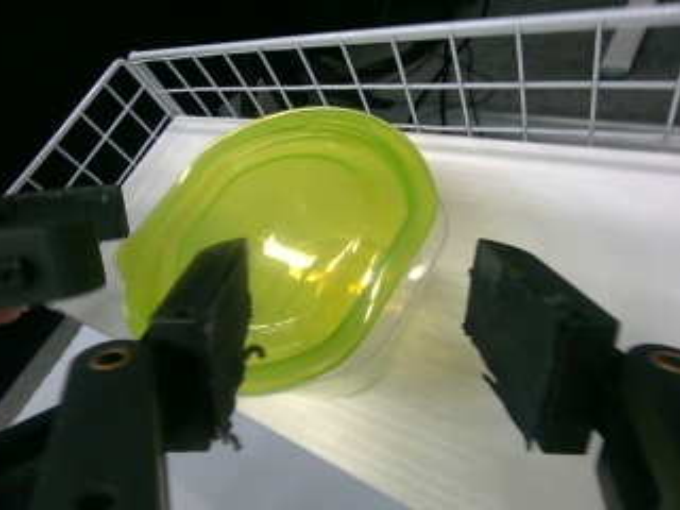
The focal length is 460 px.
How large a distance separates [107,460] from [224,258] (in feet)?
0.16

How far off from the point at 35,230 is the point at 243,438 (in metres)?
0.31

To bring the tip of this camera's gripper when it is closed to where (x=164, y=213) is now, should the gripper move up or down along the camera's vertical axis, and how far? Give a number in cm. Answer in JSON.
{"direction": "up", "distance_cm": 2.5}

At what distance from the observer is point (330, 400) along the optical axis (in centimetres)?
17.3

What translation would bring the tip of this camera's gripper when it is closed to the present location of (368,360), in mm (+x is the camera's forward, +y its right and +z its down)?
(62, 8, 33)

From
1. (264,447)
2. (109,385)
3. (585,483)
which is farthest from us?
(264,447)

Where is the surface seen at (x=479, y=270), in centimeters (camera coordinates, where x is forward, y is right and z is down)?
(10.0, 2.9, 0.3)

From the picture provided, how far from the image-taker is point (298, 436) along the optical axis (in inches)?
6.70

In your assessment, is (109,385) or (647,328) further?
(647,328)

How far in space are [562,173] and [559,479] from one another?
12.0 cm

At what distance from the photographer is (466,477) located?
5.72 inches

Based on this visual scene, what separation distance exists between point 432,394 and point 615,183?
0.364ft

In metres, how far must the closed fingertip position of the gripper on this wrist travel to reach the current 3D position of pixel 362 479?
0.08

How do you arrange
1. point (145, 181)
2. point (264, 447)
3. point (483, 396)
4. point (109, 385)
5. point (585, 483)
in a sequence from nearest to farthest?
point (109, 385) → point (585, 483) → point (483, 396) → point (145, 181) → point (264, 447)

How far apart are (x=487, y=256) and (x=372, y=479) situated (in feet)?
0.32

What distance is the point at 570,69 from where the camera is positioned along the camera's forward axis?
4.120 feet

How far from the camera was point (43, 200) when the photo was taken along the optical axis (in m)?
0.17

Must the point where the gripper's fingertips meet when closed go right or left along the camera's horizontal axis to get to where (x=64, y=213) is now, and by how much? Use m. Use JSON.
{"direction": "left", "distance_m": 0.113}

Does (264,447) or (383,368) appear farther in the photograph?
(264,447)

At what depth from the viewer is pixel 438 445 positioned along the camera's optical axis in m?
0.15

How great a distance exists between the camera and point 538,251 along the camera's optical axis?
185 mm

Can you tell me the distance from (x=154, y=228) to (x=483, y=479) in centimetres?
15.7

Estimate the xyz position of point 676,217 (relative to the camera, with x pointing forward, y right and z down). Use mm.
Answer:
(171, 120, -13)

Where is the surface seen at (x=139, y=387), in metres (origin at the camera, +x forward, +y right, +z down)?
(0.061, -0.027, 0.018)

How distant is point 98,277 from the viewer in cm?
14.6

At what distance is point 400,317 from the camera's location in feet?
0.58

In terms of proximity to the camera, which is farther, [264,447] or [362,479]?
[264,447]
